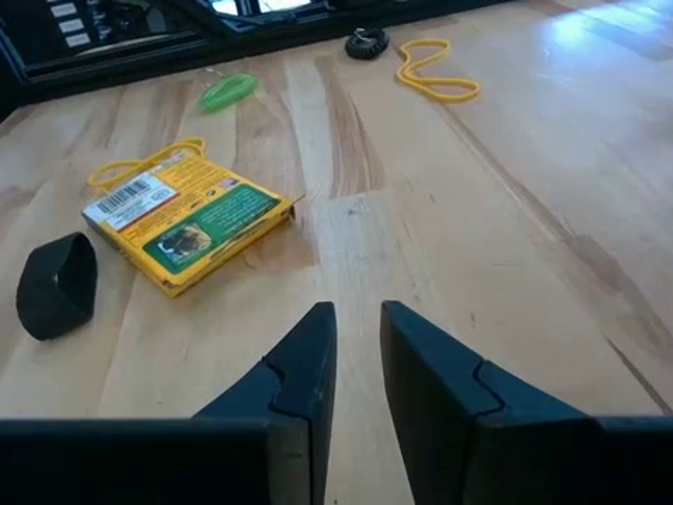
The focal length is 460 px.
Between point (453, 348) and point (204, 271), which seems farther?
point (204, 271)

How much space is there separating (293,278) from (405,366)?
0.113m

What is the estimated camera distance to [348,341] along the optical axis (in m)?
0.167

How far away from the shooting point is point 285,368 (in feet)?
0.235

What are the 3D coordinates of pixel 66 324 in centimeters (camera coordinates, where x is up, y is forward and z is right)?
(-3.0, 18.6, -11.3)

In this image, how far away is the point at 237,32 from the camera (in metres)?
0.439

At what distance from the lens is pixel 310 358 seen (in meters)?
0.075

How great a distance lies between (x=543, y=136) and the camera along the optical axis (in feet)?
0.831

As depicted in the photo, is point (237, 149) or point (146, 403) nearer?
point (146, 403)

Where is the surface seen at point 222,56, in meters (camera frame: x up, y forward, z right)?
(0.194, 0.446, -0.113)

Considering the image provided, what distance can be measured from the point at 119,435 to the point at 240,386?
33 millimetres

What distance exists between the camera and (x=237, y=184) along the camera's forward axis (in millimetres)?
240

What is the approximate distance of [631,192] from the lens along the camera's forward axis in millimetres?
206

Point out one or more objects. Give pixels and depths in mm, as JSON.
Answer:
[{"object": "crayon box", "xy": [192, 218], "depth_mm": 222}]

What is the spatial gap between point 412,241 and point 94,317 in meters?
0.143

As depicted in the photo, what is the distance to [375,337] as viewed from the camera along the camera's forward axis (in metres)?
0.167

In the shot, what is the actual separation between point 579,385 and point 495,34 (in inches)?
13.39

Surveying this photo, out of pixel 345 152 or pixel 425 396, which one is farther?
pixel 345 152
